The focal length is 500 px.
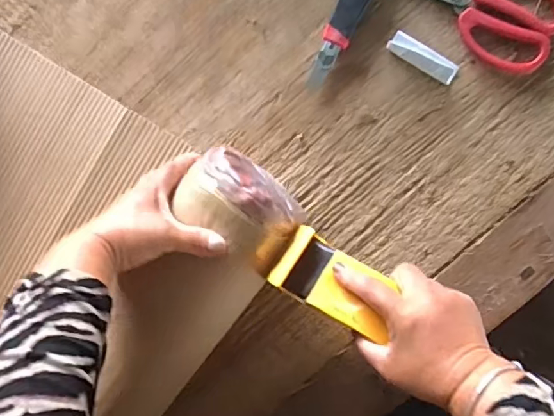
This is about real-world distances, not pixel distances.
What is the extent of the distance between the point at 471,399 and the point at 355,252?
219 millimetres

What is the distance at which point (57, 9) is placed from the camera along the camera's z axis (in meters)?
0.60

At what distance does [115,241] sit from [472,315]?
30.8cm

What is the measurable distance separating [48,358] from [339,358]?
0.34m

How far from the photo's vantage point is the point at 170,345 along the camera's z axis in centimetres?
50.5

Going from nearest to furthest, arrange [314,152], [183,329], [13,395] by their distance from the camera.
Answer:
[13,395] → [183,329] → [314,152]

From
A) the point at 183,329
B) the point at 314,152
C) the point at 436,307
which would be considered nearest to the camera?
the point at 436,307

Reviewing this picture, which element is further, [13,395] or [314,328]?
[314,328]

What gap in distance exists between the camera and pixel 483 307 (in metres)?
0.54

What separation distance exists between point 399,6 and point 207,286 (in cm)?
36.0

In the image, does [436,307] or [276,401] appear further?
[276,401]

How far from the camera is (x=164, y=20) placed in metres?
0.58

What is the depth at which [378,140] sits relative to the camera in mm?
552

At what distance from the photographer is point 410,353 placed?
40.1 centimetres

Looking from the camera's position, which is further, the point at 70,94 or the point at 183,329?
the point at 70,94

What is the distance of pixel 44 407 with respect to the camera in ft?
1.03

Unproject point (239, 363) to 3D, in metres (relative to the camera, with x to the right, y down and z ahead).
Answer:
(-0.043, 0.183, 0.601)

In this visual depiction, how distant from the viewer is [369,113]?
1.798ft

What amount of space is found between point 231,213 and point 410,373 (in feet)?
0.68

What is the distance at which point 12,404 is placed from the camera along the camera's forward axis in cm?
30.4

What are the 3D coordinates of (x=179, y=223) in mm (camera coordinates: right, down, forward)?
(-88, 13, 457)

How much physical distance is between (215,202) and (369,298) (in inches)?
6.44

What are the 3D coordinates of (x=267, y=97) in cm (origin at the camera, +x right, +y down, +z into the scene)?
(-1.0, -12.7, 57.0)
